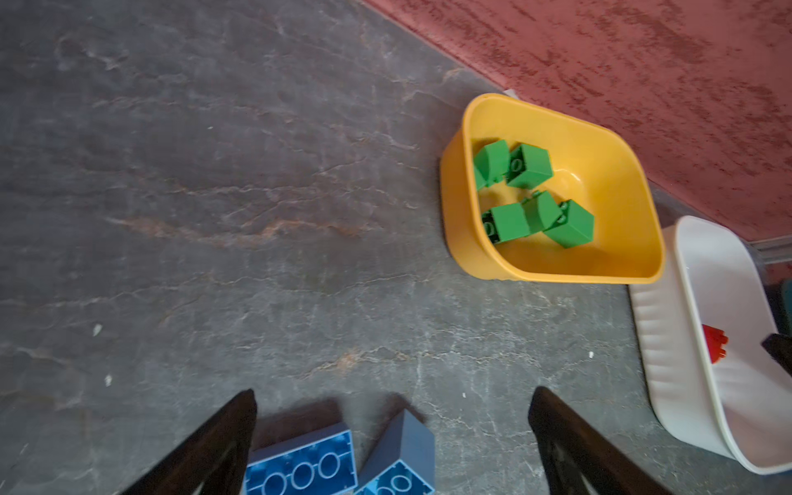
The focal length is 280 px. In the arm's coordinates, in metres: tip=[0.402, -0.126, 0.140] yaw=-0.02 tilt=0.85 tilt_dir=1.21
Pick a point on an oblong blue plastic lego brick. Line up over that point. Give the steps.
Oblong blue plastic lego brick: pixel (306, 465)
Where the gripper would land: (327, 372)
Error right in the image ≈ -0.013 m
Error up in the image ≈ -0.048 m
Image right, in the arm's axes = (cos(yaw), sin(yaw)) = (cos(-0.02), sin(-0.02)) = (1.000, -0.020)
Image up, in the arm's axes = (-sin(yaw), cos(yaw)) = (0.020, 1.000)
Move = error right · image right + error up · image up = -0.013 · (1.000, -0.020) + (-0.048) · (0.020, 1.000) = (-0.014, -0.048) m
Target = tip + move = (0.402, -0.126) + (-0.014, -0.048) = (0.388, -0.174) m
Distance to move = √((-0.014)² + (-0.048)²) = 0.050 m
Lined up before the move (within 0.02 m)? 0.050 ≥ 0.02, so no
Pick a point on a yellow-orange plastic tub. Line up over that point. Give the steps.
Yellow-orange plastic tub: pixel (598, 177)
Where the gripper would land: (327, 372)
Error right in the image ≈ 0.316 m
Error up in the image ≈ 0.202 m
Image right, in the arm's axes = (cos(yaw), sin(yaw)) = (cos(-0.02), sin(-0.02)) = (1.000, -0.020)
Image up, in the arm's axes = (-sin(yaw), cos(yaw)) = (0.020, 1.000)
Move = error right · image right + error up · image up = 0.316 · (1.000, -0.020) + 0.202 · (0.020, 1.000) = (0.320, 0.196) m
Target = tip + move = (0.402, -0.126) + (0.320, 0.196) = (0.722, 0.070) m
Distance to move = √(0.320² + 0.196²) = 0.375 m
Lined up before the move (within 0.02 m)? 0.375 ≥ 0.02, so no
